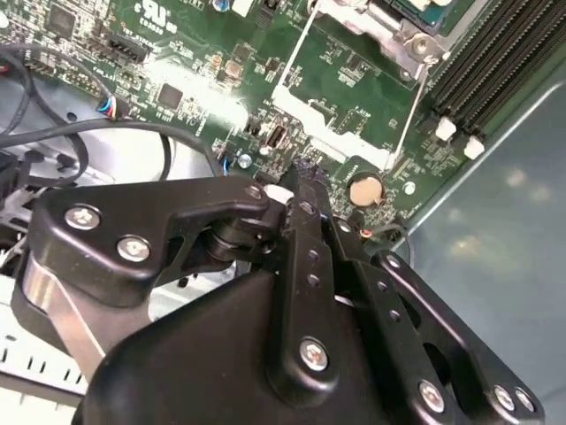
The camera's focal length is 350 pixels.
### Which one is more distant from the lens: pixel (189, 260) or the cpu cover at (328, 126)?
cpu cover at (328, 126)

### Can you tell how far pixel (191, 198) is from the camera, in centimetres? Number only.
9

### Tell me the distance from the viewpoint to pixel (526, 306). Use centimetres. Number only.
27

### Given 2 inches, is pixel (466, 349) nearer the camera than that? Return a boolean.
False

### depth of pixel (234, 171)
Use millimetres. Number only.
209

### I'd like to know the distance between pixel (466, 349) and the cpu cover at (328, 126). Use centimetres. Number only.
13

